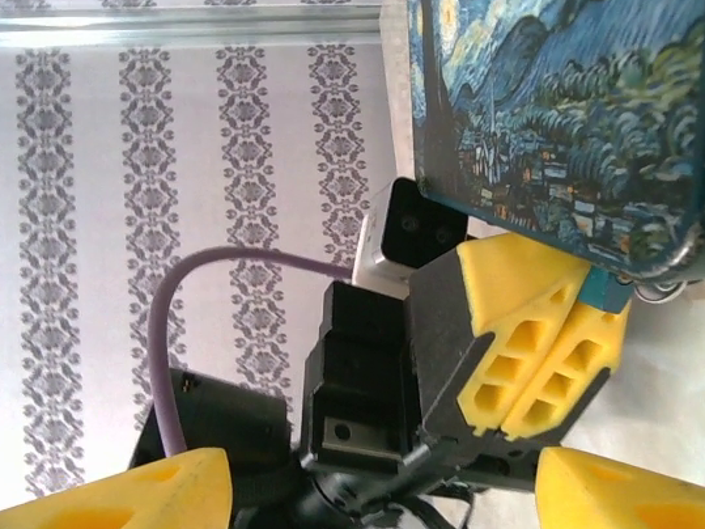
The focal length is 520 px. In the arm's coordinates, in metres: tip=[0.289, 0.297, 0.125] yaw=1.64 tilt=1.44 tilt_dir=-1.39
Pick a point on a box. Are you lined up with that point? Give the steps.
Box: at (564, 92)
Going straight down, the gripper lands at: (583, 449)
Gap right in the picture: about -0.032 m
Gap up in the picture: about 0.058 m
Picture right, in the arm's axes = (cos(yaw), sin(yaw)) = (cos(1.64), sin(1.64)) = (-0.069, 0.998)
Picture up, in the arm's axes = (-sin(yaw), cos(yaw)) = (-0.998, -0.069)
Move = gap right * picture right + gap up * picture up = -0.032 * (-0.069, 0.998) + 0.058 * (-0.998, -0.069) = (-0.056, -0.036) m
New position = tip + move = (0.289, 0.297) + (-0.056, -0.036) = (0.233, 0.261) m
Distance to move = sqrt((-0.056)^2 + (-0.036)^2) = 0.067 m
Lined up (within 0.02 m)? 0.067 >= 0.02, so no
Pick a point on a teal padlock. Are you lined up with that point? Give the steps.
Teal padlock: at (603, 290)
Going straight down, the gripper lands at: (583, 449)
Gap right in the picture: about -0.046 m, after correcting for the viewing angle (in raw pixels, the point is right of the landing spot)
Gap up in the picture: about 0.003 m
Picture right, in the arm's axes = (cos(yaw), sin(yaw)) = (cos(1.64), sin(1.64)) = (-0.069, 0.998)
Picture up, in the arm's axes = (-sin(yaw), cos(yaw)) = (-0.998, -0.069)
Move = gap right * picture right + gap up * picture up = -0.046 * (-0.069, 0.998) + 0.003 * (-0.998, -0.069) = (0.000, -0.046) m
New position = tip + move = (0.289, 0.297) + (0.000, -0.046) = (0.289, 0.251) m
Distance to move = sqrt(0.000^2 + (-0.046)^2) = 0.046 m
Lined up (within 0.02 m)? 0.046 >= 0.02, so no
